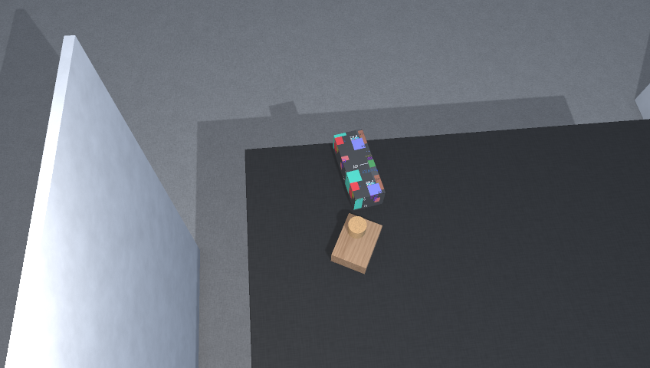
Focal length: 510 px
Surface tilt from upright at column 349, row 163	90°
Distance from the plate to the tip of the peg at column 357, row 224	3.3 cm
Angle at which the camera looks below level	63°
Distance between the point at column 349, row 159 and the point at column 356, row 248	22.3 cm
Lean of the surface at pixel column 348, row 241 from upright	89°
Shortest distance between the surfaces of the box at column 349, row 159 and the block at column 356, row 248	2.8 cm
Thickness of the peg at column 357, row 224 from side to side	4.2 cm
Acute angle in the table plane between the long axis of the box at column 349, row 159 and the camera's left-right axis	75°
